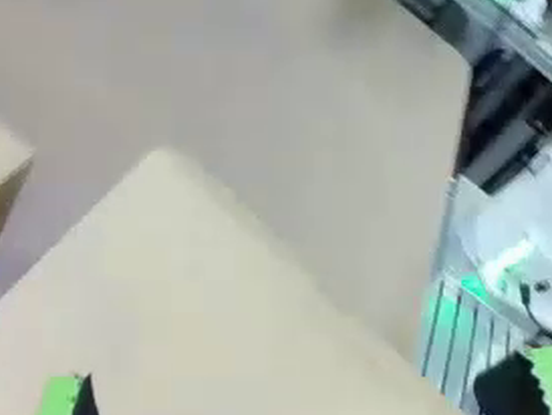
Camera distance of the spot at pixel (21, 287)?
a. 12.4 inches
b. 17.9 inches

a

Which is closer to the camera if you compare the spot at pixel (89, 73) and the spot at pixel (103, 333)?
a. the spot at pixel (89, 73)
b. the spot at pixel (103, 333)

b

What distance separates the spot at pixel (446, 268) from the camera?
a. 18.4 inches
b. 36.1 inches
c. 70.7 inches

b

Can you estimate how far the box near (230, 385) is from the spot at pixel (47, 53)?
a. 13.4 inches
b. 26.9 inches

a

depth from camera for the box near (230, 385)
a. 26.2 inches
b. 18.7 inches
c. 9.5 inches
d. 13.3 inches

d

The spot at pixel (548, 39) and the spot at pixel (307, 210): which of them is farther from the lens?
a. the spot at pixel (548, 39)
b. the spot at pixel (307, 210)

a

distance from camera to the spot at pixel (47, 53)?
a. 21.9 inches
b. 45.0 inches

a

